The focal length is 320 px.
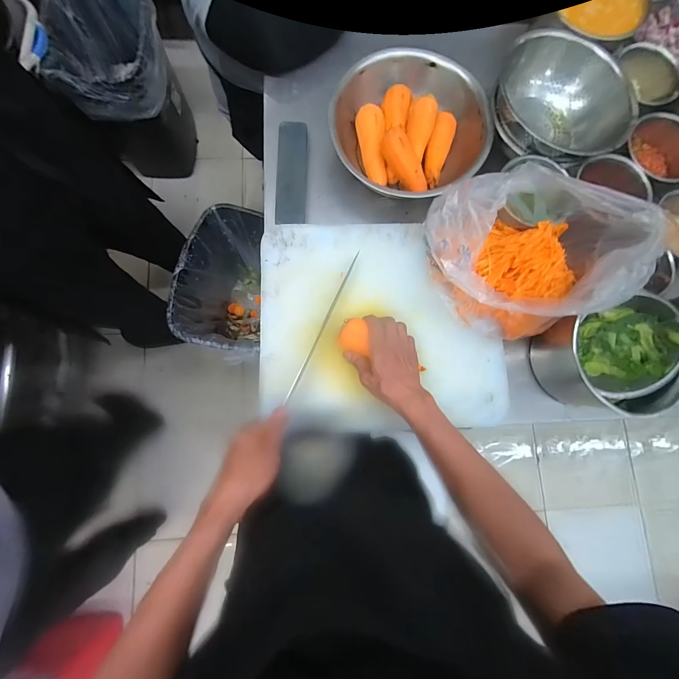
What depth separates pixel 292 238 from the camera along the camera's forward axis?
1.793ft

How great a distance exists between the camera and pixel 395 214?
0.593 meters

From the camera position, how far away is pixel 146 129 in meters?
1.203

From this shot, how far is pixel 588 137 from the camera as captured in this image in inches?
21.81

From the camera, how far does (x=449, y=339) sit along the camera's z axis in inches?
21.14

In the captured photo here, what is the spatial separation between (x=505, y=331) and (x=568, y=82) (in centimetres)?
45.1

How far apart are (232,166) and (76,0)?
2.067ft

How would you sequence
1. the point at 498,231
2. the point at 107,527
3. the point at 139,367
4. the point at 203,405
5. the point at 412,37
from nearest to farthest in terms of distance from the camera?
the point at 498,231 < the point at 412,37 < the point at 107,527 < the point at 139,367 < the point at 203,405

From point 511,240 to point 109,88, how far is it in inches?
48.45

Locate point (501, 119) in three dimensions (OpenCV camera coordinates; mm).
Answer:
(268, -364, 537)

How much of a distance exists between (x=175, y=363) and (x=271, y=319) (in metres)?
0.987

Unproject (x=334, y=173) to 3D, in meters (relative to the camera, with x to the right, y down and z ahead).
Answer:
(-0.009, -0.305, 0.595)

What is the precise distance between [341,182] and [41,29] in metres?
1.117

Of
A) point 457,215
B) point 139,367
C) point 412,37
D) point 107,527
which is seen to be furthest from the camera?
point 139,367

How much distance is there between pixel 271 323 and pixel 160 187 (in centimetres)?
123.7

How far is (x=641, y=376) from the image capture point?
471mm

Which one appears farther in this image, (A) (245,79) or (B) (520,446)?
(B) (520,446)

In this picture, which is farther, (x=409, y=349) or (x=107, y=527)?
(x=107, y=527)

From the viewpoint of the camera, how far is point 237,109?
0.945 metres

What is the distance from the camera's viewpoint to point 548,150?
1.692 ft

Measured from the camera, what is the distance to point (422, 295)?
1.785 ft

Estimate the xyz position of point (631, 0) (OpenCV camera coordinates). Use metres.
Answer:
(0.487, -0.565, 0.541)

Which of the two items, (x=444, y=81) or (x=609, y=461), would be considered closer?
(x=444, y=81)
